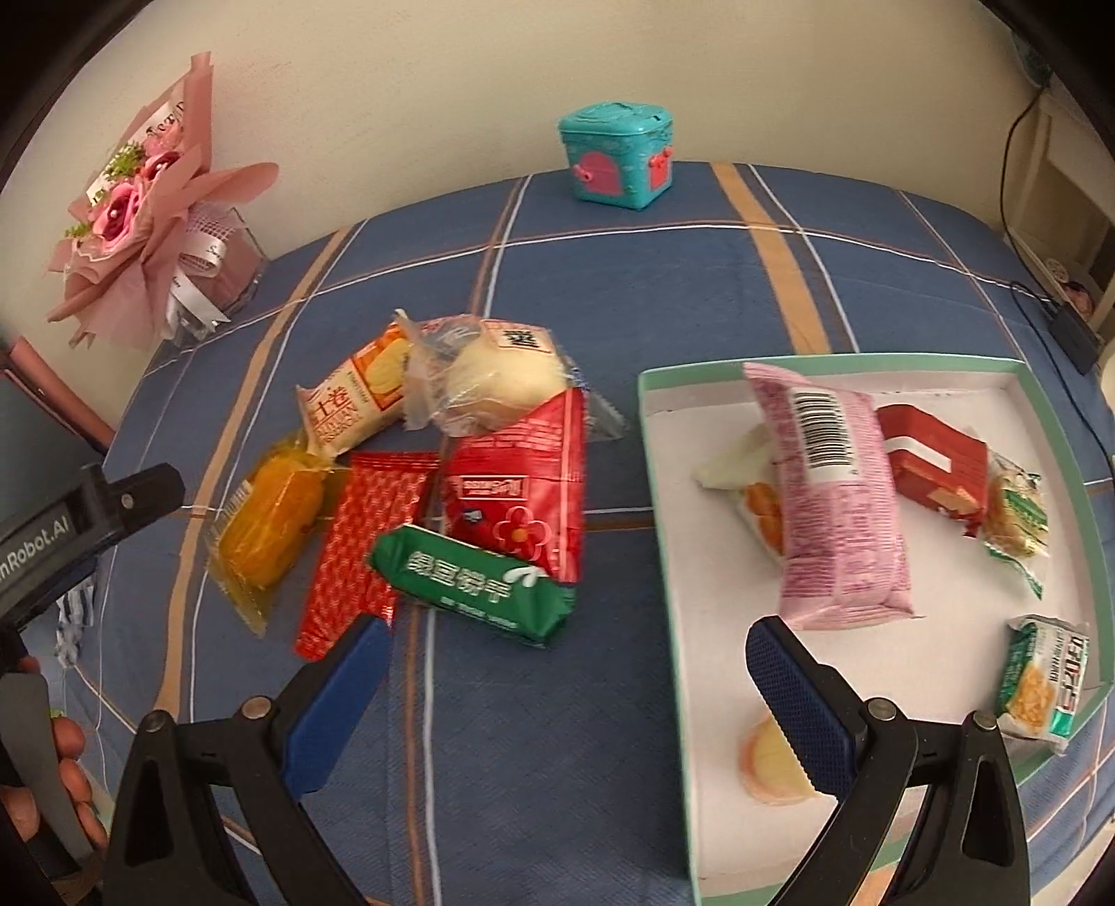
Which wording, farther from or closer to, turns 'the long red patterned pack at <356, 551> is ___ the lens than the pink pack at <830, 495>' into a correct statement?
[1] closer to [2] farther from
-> [2]
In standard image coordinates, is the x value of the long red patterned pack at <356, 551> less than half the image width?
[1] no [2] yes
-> [2]
